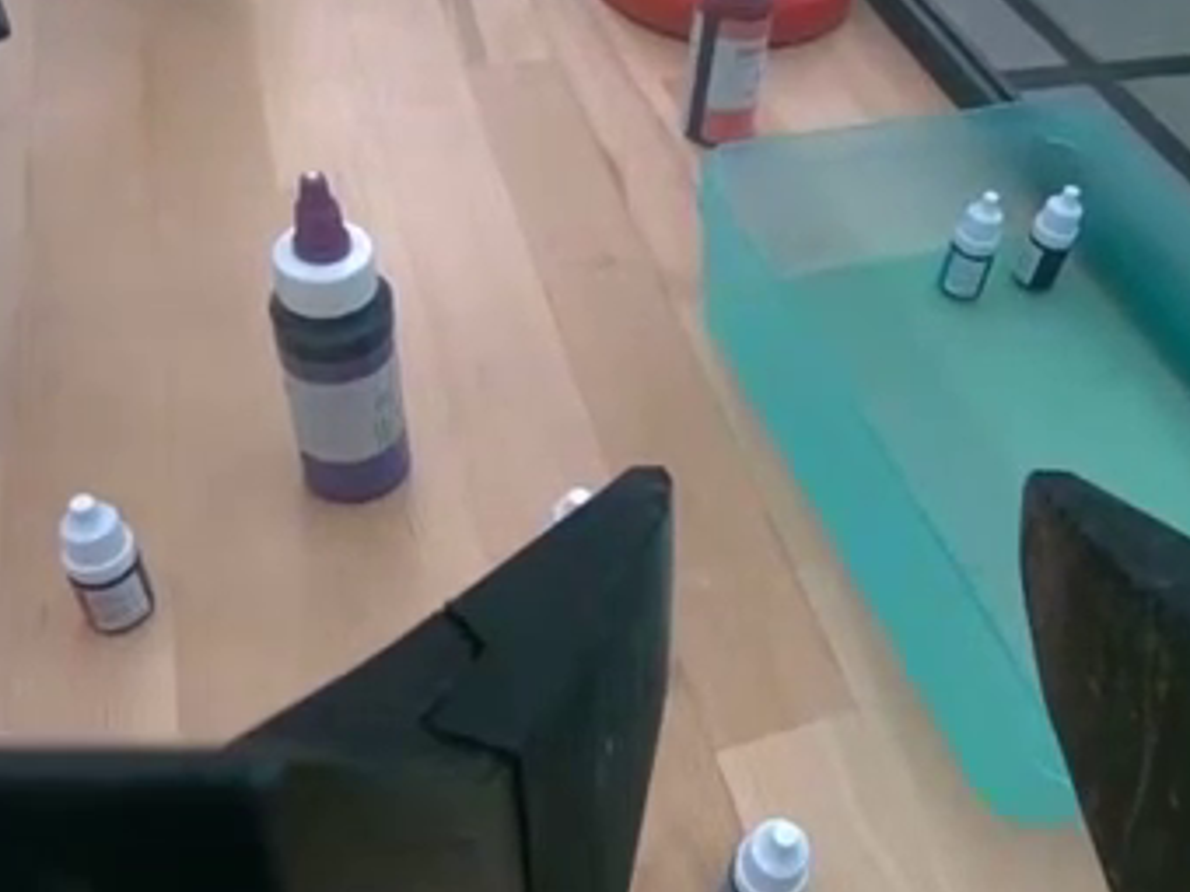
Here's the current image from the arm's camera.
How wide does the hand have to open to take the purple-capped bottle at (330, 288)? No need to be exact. 32 millimeters
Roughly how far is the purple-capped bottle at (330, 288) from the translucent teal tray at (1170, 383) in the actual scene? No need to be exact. 326 millimeters
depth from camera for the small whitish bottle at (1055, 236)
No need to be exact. 472 millimeters
